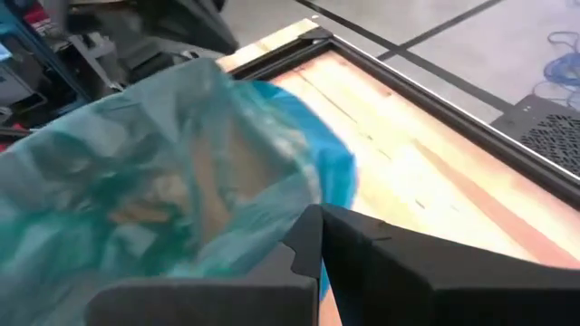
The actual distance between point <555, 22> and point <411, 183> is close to 219.4 cm.
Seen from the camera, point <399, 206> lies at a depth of 38.2 cm.
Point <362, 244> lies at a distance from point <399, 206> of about 33.9 cm.
